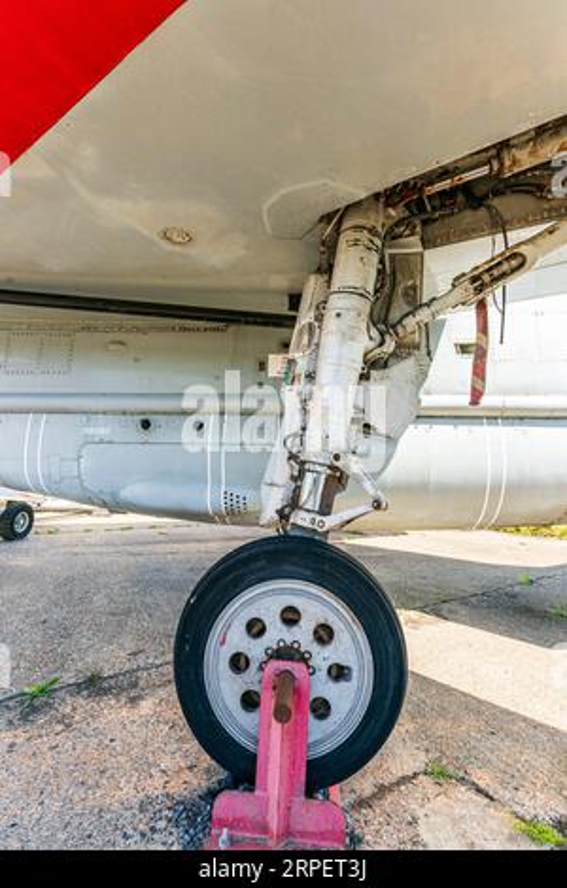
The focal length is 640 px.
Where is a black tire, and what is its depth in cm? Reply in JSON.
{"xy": [343, 588], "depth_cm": 198.3}
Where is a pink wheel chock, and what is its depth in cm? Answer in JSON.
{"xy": [280, 777], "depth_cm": 179.6}
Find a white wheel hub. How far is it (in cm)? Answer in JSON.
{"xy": [309, 639], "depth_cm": 200.4}
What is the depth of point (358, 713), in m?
1.954
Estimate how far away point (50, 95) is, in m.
1.664
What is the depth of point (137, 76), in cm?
160.4
